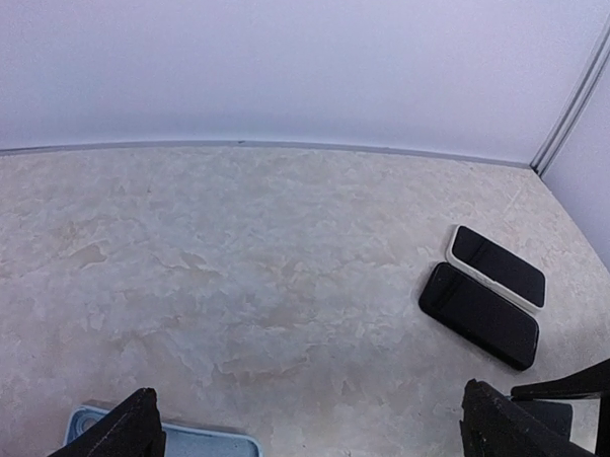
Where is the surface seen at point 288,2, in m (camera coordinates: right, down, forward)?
(-0.021, -0.282, 0.386)

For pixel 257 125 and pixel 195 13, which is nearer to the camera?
pixel 195 13

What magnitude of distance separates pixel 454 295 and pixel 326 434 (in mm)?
202

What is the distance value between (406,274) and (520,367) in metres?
0.17

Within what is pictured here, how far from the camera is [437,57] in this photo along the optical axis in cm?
47.9

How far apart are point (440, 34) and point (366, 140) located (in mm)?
212

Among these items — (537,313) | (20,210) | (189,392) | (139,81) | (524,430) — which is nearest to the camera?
(524,430)

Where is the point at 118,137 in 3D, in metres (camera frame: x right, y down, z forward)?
(-0.279, -0.136, 0.473)

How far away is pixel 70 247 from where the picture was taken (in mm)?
323

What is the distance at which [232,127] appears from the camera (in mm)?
510

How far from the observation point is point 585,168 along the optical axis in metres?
0.58

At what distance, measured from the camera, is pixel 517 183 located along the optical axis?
0.59m

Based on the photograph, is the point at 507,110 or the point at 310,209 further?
the point at 507,110

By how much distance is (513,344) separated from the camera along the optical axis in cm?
32.6

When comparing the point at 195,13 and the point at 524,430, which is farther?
the point at 195,13

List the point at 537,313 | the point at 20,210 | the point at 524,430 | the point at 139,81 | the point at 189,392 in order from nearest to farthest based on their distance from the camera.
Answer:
the point at 524,430 → the point at 189,392 → the point at 20,210 → the point at 537,313 → the point at 139,81

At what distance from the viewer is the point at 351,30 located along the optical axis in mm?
429

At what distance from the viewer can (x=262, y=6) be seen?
38.4 centimetres

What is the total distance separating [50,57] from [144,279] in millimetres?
329

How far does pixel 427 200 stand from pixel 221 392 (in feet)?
1.23

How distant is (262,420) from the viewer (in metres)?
0.25

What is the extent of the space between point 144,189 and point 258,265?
0.17 meters

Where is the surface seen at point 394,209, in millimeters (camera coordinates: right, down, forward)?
(117, -25, 460)
